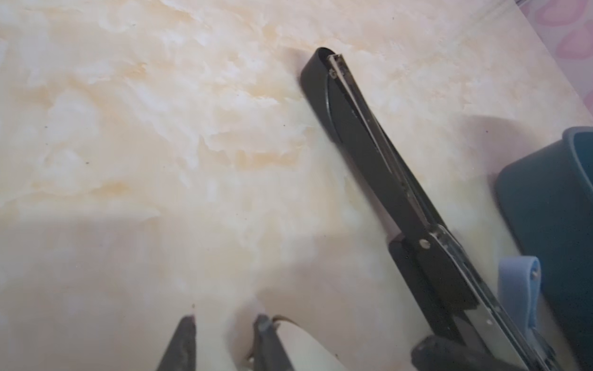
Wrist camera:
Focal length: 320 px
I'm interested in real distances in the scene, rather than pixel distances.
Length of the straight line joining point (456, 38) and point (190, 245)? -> The straight-line distance between point (456, 38) and point (190, 245) is 461 mm.
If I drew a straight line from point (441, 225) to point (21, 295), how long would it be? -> The straight-line distance between point (441, 225) and point (21, 295) is 238 mm.
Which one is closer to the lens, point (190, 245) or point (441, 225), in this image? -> Looking at point (190, 245) and point (441, 225), the camera sits closer to point (190, 245).
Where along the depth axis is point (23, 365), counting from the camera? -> The distance between the camera and point (23, 365) comes out to 105 mm.
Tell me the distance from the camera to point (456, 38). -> Seen from the camera, point (456, 38) lies at a depth of 471 mm.
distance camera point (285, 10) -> The z-distance from the camera to point (285, 10) is 281 mm.
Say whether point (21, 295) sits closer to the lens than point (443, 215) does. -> yes
